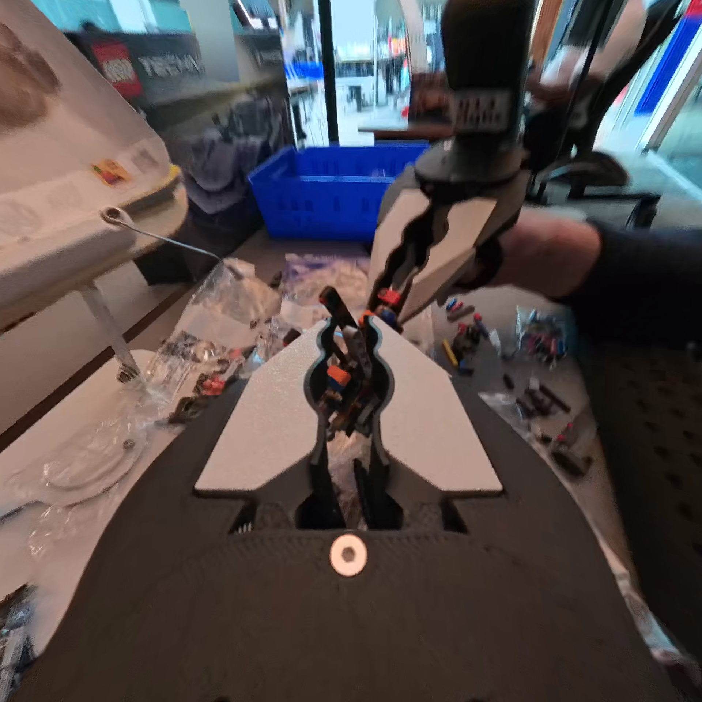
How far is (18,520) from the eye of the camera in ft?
0.719

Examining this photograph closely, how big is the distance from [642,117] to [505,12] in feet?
17.081

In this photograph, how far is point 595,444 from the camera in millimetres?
245

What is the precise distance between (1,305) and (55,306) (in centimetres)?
37.1

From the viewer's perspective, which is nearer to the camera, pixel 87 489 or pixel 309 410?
pixel 309 410

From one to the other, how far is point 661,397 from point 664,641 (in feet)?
0.654

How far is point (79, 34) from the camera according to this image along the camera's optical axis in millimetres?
265

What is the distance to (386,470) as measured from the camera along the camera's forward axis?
0.070m

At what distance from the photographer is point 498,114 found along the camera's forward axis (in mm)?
195

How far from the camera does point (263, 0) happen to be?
2337 mm

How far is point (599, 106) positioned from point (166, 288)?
2085 millimetres

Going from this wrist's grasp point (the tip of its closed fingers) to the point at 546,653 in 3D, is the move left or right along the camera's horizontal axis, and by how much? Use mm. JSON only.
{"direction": "right", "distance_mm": 26}

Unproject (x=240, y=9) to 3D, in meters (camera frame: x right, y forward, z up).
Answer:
(-0.755, 2.012, 2.334)

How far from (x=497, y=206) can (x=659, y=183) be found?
365.8 centimetres

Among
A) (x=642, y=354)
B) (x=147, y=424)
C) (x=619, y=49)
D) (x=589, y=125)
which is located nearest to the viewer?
(x=147, y=424)

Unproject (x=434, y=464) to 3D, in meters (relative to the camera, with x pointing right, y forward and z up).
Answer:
(0.019, 0.068, -0.026)

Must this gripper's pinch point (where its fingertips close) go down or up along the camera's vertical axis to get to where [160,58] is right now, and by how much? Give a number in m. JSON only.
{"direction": "up", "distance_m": 0.315}

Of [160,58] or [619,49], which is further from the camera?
[619,49]

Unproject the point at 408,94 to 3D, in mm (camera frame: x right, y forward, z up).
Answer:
(375, 1928, 1677)

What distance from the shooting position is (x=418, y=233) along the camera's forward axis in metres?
0.209

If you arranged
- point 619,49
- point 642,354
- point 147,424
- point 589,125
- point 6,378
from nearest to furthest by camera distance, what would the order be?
point 147,424, point 642,354, point 6,378, point 619,49, point 589,125

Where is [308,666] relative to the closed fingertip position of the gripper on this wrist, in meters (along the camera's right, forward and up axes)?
(-0.006, -0.113, -0.057)

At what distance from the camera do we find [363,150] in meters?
0.578

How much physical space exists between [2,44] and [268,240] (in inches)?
14.51

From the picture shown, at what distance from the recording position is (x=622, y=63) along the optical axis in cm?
125.6

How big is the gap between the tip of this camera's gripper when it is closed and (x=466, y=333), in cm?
23.1

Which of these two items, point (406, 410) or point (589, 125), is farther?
point (589, 125)
